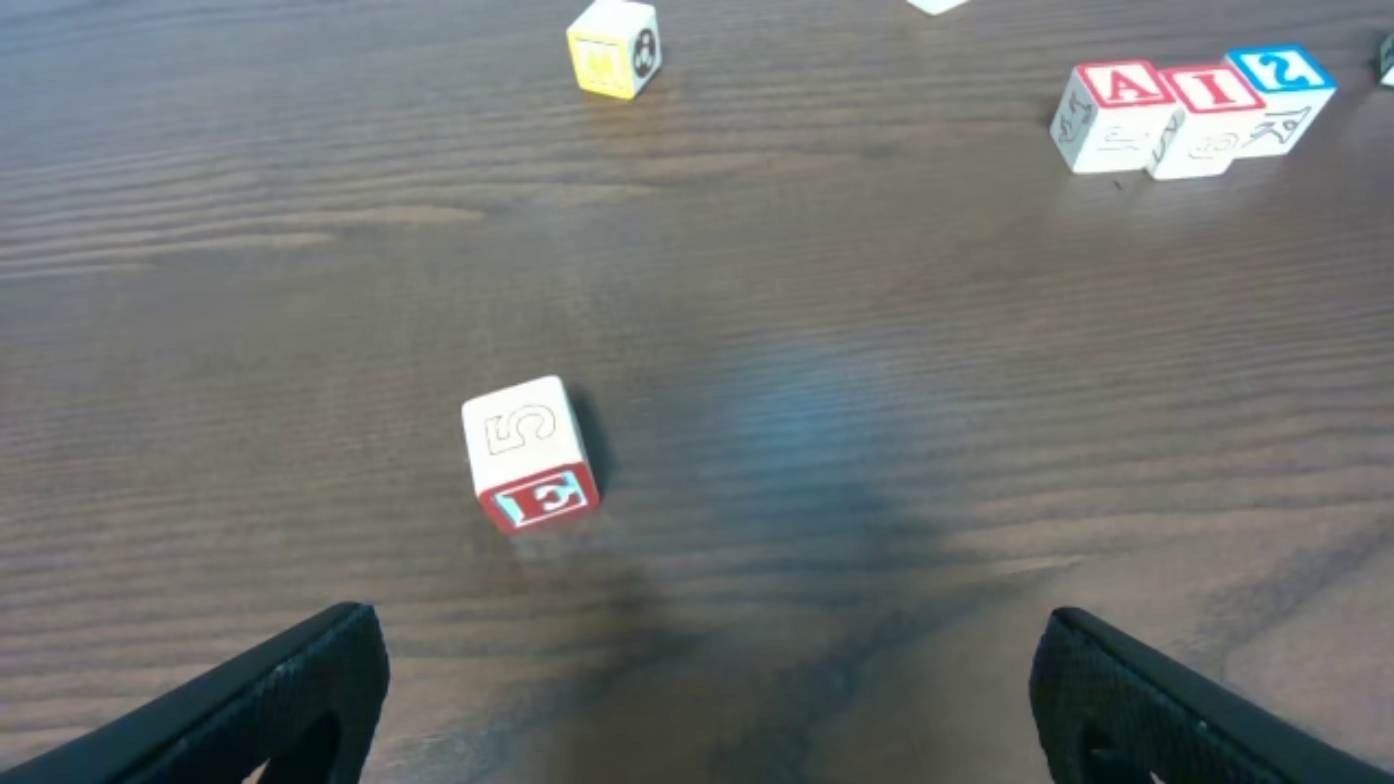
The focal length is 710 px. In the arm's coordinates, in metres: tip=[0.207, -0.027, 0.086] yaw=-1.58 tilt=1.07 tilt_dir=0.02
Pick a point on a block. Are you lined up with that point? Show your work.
Block: at (530, 467)
Going straight down, the gripper lands at: (714, 752)
Error right in the image ≈ -0.049 m
Error up in the image ≈ 0.065 m
Image right, in the arm's axes = (cos(yaw), sin(yaw)) = (cos(-1.58), sin(-1.58)) = (-0.009, -1.000)
Image up, in the arm's axes = (-sin(yaw), cos(yaw)) = (1.000, -0.009)
Move = error right × image right + error up × image up = -0.049 × (-0.009, -1.000) + 0.065 × (1.000, -0.009) = (0.065, 0.048) m
Goal = tip + move = (0.207, -0.027) + (0.065, 0.048) = (0.272, 0.021) m
Length of the move = √(0.065² + 0.048²) = 0.081 m
Lined up (within 0.02 m)? 0.081 ≥ 0.02, so no
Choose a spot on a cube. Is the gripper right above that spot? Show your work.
Cube: at (1116, 109)
Going straight down, the gripper lands at: (714, 752)
Error right in the image ≈ 0.152 m
Error up in the image ≈ 0.212 m
Image right, in the arm's axes = (cos(yaw), sin(yaw)) = (cos(-1.58), sin(-1.58)) = (-0.009, -1.000)
Image up, in the arm's axes = (-sin(yaw), cos(yaw)) = (1.000, -0.009)
Move = error right × image right + error up × image up = 0.152 × (-0.009, -1.000) + 0.212 × (1.000, -0.009) = (0.211, -0.154) m
Goal = tip + move = (0.207, -0.027) + (0.211, -0.154) = (0.418, -0.181) m
Length of the move = √(0.211² + (-0.154)²) = 0.261 m
Lined up (within 0.02 m)? 0.261 ≥ 0.02, so no
